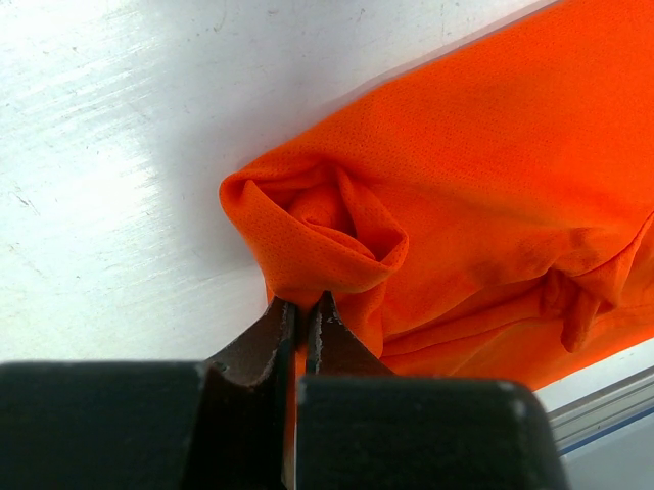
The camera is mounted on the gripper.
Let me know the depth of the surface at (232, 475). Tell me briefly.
From the lens, the surface at (232, 475) is about 4.8 cm away.

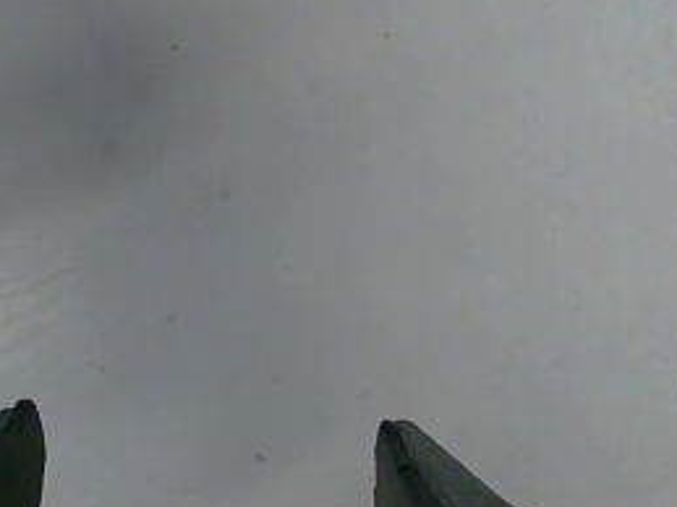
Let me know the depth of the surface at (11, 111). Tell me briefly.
From the lens, the surface at (11, 111) is about 23.9 cm away.

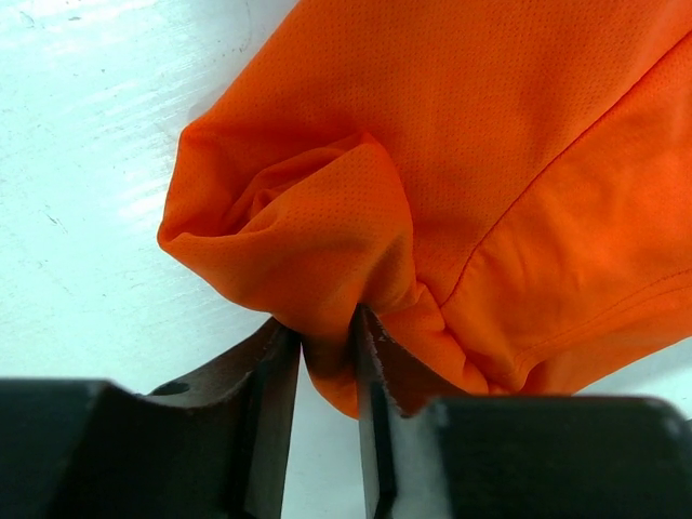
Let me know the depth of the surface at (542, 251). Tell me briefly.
From the lens, the surface at (542, 251) is about 16.6 cm away.

